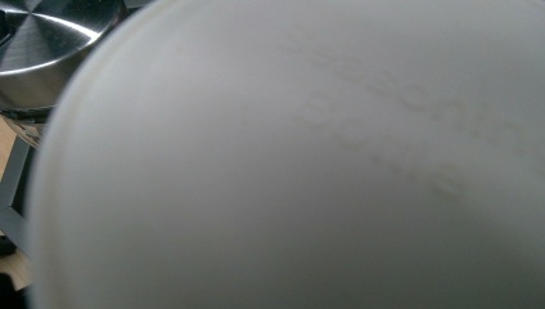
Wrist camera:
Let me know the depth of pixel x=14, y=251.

28.6 cm

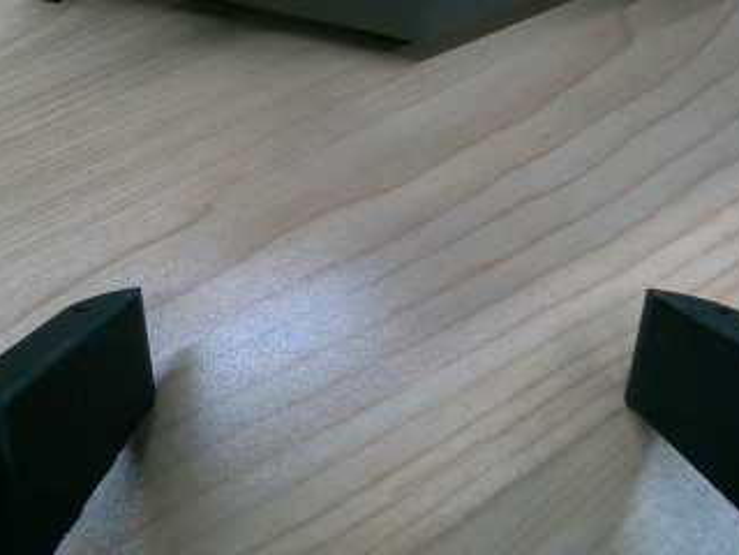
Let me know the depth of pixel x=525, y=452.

12.2 cm

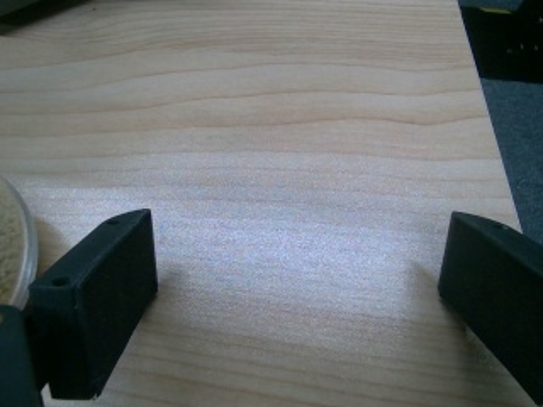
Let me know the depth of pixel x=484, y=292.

8.0 cm

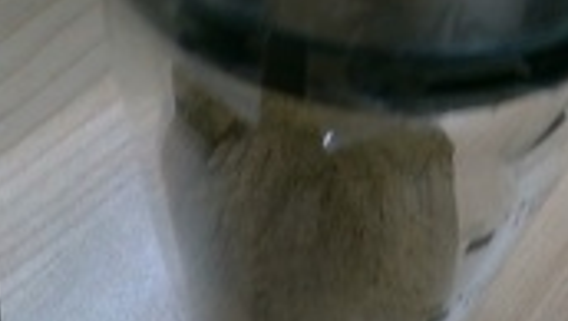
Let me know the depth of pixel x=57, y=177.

17.4 cm

